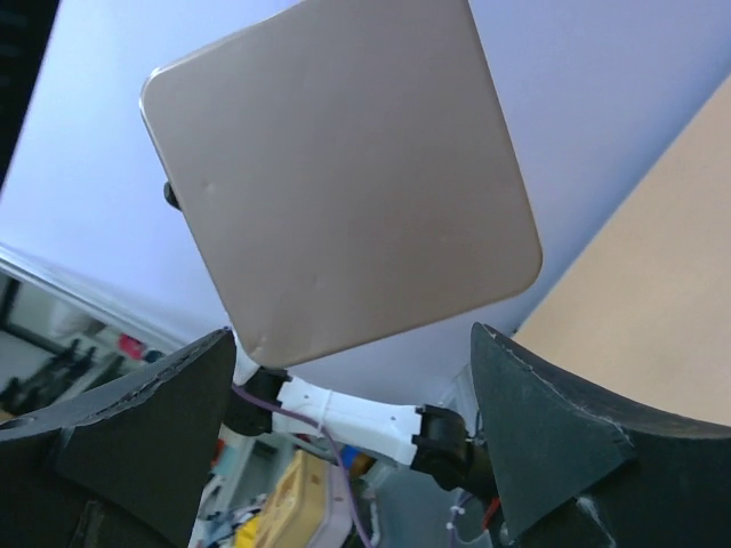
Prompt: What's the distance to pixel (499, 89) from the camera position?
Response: ~712 mm

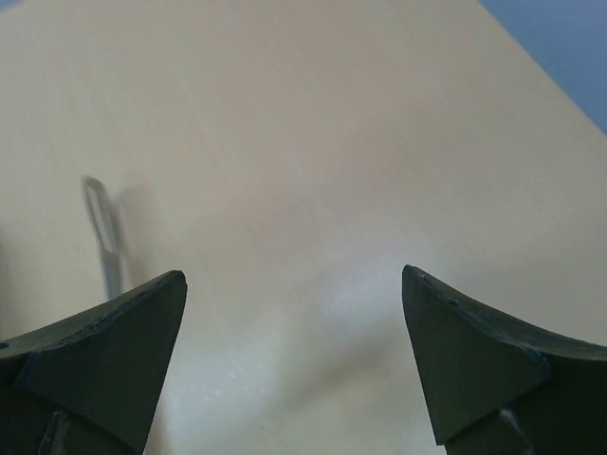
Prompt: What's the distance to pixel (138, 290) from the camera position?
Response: ~120 mm

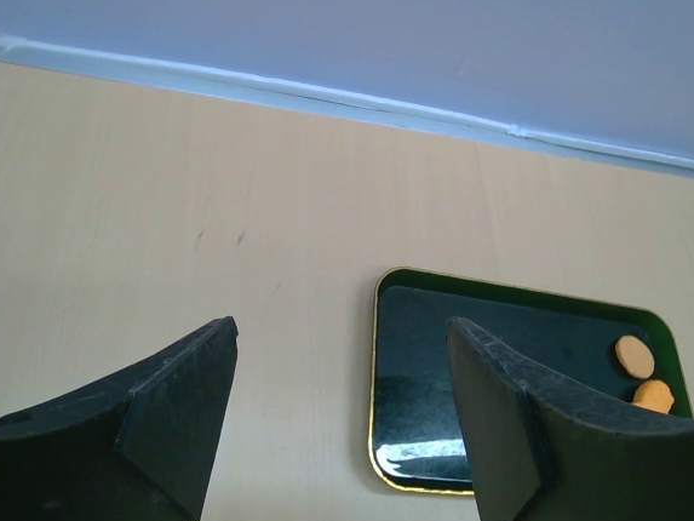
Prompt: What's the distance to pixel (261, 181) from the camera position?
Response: ~453 mm

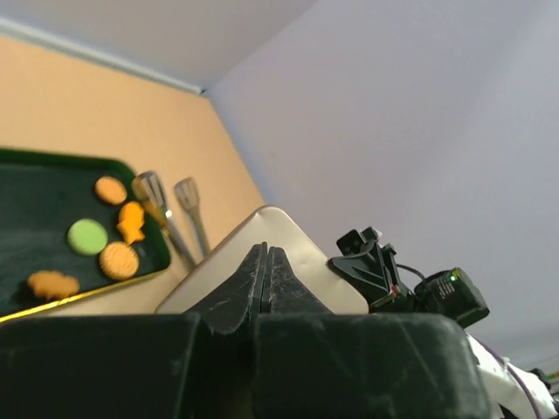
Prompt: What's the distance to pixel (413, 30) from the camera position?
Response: ~753 mm

